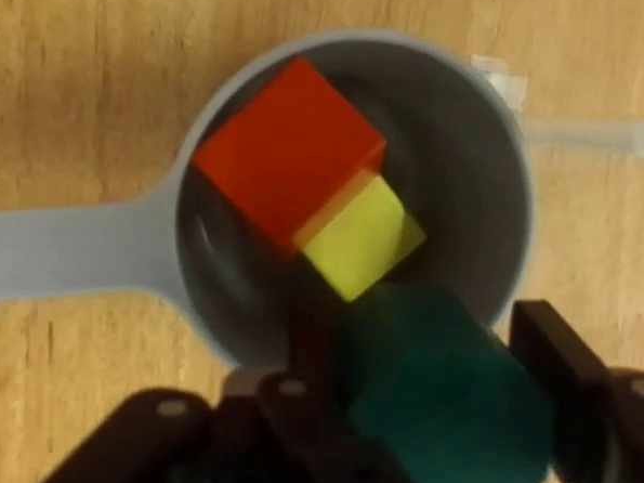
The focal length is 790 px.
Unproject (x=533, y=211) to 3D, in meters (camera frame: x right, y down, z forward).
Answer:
(0.047, -0.007, 0.182)

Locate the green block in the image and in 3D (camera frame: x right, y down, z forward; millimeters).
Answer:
(450, 416), at (22, 30, 135)

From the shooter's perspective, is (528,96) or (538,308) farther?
(528,96)

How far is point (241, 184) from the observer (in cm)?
16.8

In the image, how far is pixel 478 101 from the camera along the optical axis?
17.8 cm

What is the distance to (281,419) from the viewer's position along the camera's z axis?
11.6 centimetres

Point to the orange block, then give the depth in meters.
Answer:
[288, 149], 0.168 meters

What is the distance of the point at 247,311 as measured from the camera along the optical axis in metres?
0.21

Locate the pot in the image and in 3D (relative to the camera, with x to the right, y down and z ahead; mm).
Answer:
(472,139), at (36, -24, 194)

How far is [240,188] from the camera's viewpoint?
16.8 cm

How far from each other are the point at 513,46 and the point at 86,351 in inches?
6.14

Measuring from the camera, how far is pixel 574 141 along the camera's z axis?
0.25 metres

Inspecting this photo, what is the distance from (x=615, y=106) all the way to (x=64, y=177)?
17.0 cm

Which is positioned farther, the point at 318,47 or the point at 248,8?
the point at 248,8

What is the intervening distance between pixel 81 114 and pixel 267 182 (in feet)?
0.24

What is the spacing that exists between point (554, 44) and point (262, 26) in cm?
9.1

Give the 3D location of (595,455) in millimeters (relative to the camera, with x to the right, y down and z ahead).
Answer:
(44, 35, 132)

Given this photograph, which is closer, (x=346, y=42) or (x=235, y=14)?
(x=346, y=42)

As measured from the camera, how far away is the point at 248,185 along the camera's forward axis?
6.62 inches

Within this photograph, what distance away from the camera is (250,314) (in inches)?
8.42
